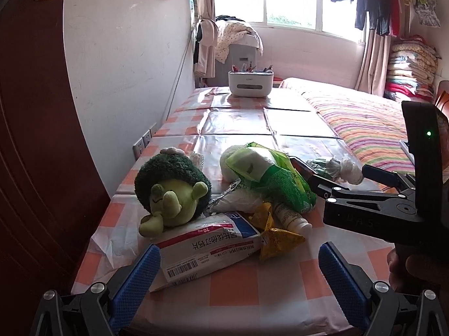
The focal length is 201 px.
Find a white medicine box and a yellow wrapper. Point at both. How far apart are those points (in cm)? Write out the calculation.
White medicine box: pixel (205, 248), depth ≈ 23.0 cm
Yellow wrapper: pixel (276, 238), depth ≈ 23.2 cm
Gap across the image ≈ 8.6 cm
Depth gap = 23.2 − 23.0 = 0.2 cm
Distance = √(gap across the image² + depth gap²) = √(8.6² + 0.2²) = 8.6 cm
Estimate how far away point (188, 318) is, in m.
0.188
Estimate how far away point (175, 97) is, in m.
1.165
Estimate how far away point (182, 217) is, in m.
0.232
